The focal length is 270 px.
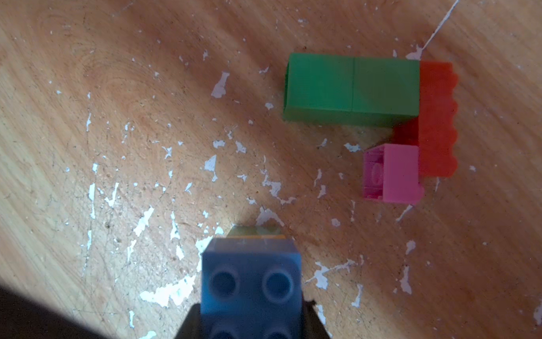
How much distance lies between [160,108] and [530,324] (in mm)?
277

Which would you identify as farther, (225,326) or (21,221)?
(21,221)

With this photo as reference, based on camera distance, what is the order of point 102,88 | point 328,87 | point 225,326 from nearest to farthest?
point 225,326, point 328,87, point 102,88

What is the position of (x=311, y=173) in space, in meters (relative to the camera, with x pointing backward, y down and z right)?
(-0.184, 0.002, 0.027)

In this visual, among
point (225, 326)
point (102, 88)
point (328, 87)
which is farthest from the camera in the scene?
point (102, 88)

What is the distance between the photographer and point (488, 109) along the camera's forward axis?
0.194m

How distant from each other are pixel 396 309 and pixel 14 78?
0.304 metres

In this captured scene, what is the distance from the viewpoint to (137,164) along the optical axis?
0.178 m

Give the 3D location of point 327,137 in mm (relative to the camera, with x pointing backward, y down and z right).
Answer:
(-186, -21, 38)

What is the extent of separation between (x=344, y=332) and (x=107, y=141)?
19.9 cm

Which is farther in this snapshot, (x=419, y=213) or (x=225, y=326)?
(x=419, y=213)

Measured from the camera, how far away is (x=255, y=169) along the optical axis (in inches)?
7.16

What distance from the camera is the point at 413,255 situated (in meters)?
0.183

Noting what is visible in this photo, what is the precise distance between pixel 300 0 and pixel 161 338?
0.236m

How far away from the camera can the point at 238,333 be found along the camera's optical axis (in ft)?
0.263

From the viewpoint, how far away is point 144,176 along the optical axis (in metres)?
0.177

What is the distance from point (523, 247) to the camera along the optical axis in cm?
18.7

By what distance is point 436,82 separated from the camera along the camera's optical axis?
162 millimetres

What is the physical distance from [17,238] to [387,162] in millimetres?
245

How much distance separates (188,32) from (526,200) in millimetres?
254

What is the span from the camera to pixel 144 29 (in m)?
0.185

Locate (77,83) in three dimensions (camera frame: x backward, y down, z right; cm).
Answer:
(-18.0, -5.7, -13.9)
